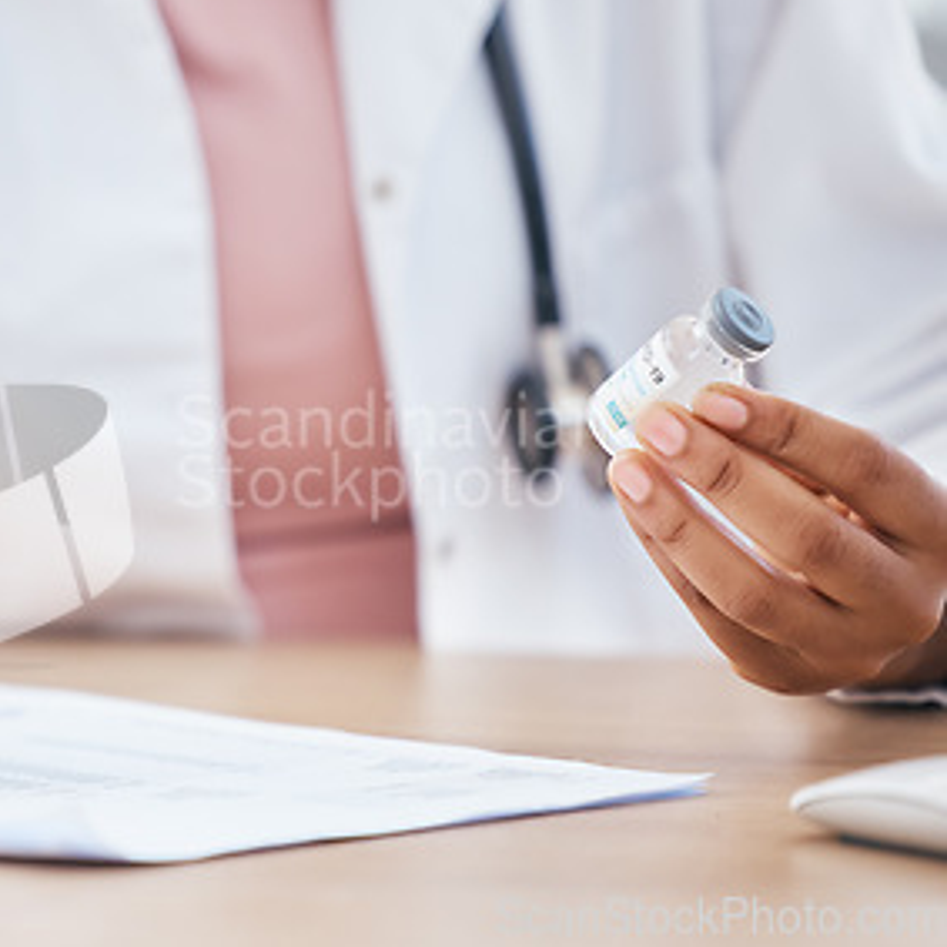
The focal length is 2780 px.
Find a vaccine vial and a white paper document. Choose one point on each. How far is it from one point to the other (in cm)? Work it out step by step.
Vaccine vial: pixel (680, 366), depth ~ 68.6 cm
White paper document: pixel (48, 781), depth ~ 67.9 cm
Gap across the image ~ 18.6 cm
Depth gap = 68.6 - 67.9 = 0.7 cm
Distance = sqrt(gap across the image**2 + depth gap**2) = sqrt(18.6**2 + 0.7**2) = 18.6 cm
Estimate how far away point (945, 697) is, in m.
0.844
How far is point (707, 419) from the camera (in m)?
0.684
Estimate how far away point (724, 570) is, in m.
0.718
